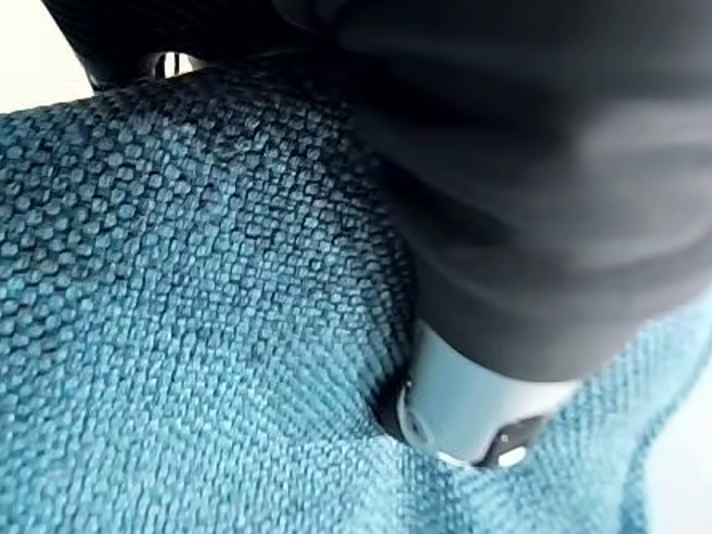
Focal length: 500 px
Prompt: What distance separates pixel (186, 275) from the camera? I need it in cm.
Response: 7.6 cm.

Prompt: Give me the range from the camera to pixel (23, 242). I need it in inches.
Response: 2.7 in.

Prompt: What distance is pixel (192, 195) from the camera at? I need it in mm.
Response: 74 mm.

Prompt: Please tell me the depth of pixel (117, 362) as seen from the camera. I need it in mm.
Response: 75 mm.

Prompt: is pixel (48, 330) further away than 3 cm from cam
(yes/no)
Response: Yes.

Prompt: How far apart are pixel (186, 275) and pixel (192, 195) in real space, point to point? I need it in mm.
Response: 12 mm.

